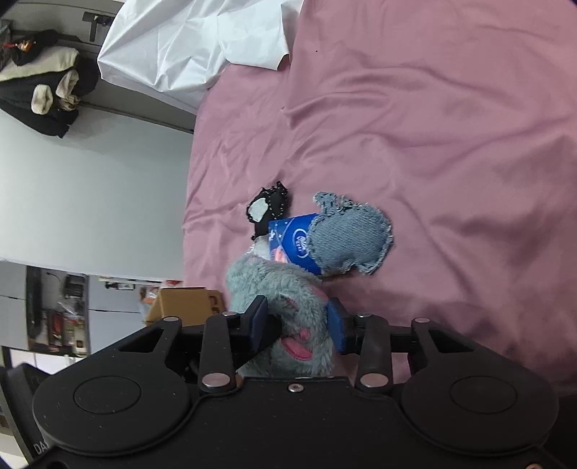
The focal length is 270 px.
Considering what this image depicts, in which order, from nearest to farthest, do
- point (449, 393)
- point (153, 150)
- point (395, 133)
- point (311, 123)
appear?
point (449, 393) < point (395, 133) < point (311, 123) < point (153, 150)

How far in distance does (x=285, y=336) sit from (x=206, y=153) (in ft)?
1.439

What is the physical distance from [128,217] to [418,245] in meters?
1.452

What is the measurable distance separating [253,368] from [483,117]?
0.204m

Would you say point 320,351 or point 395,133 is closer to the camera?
point 320,351

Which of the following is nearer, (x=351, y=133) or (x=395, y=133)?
(x=395, y=133)

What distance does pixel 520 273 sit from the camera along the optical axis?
102 millimetres

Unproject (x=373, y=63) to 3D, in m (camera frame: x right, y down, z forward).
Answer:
(0.070, -0.157, 0.200)

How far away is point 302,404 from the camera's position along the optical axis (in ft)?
0.163

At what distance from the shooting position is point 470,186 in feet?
0.402

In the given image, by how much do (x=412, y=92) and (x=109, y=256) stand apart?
4.740 ft

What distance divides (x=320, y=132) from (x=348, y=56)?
0.302ft

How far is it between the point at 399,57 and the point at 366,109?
0.194ft

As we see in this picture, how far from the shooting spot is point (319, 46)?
10.42 inches

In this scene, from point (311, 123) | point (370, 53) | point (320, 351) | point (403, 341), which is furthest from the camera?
point (311, 123)

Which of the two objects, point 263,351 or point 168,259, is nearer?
point 263,351

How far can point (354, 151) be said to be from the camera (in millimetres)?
209

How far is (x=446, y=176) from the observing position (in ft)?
0.440

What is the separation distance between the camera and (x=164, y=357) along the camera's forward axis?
0.063 metres

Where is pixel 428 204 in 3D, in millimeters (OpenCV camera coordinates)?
(76, -19, 140)

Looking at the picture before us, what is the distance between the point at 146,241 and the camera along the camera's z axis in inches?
50.85

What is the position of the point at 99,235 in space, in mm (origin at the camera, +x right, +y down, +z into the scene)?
(-1008, -12, 1118)

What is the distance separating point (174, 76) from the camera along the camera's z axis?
52.1cm
